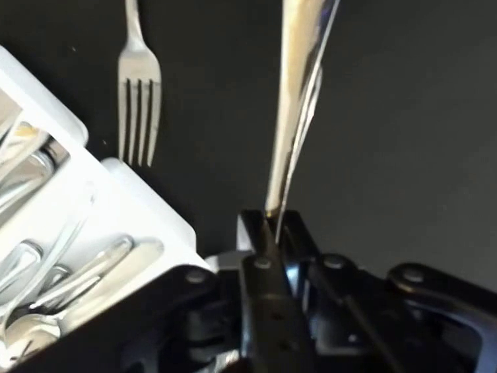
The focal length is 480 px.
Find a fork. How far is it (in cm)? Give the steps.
Pixel: (138, 61)
Edges: (119, 64), (158, 64)
Size in pixels = 158 − 119 = 39 px
True size ≈ 2.3 cm
Depth = focal length × true size / size in pixels = 480 × 2.3 / 39 = 28.3 cm
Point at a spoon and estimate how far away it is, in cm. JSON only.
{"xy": [17, 264], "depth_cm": 34.8}
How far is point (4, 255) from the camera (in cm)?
33.9
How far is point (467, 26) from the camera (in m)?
0.228
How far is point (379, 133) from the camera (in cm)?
26.2
